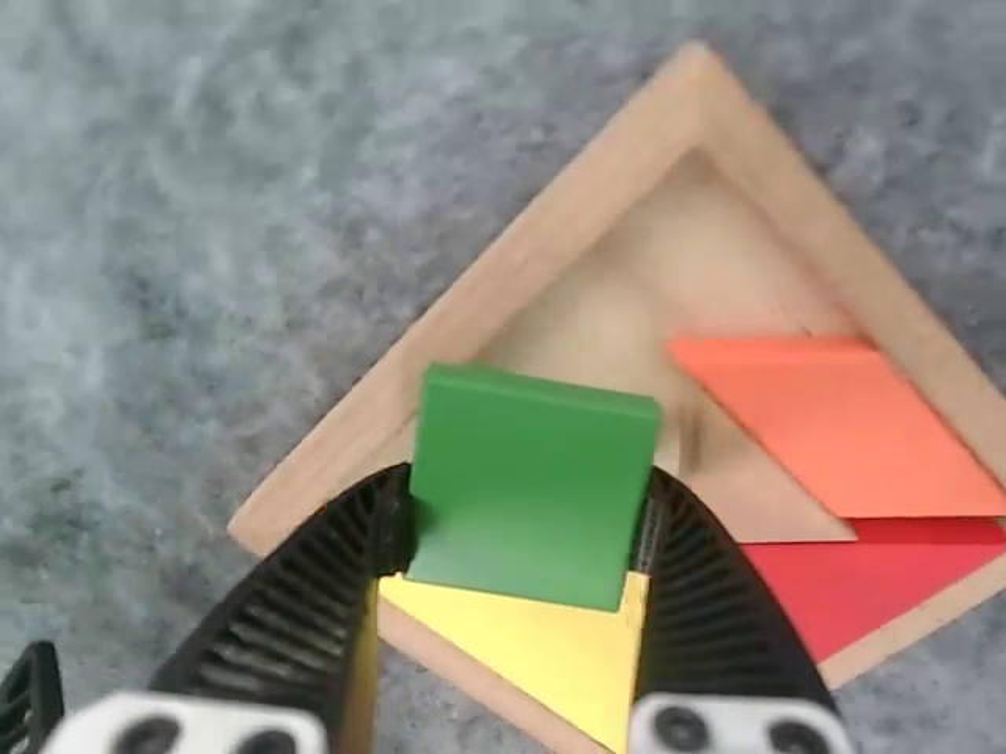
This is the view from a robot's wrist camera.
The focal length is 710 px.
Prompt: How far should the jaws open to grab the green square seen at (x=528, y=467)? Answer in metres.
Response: 0.036 m

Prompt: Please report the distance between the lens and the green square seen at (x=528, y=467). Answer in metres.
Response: 0.110 m

